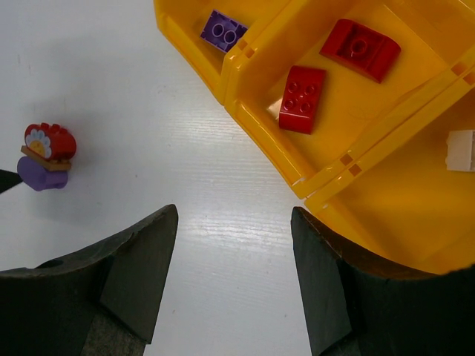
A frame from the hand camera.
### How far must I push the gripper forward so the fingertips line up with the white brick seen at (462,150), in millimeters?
77

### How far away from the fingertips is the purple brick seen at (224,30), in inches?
8.5

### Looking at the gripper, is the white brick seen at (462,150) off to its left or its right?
right

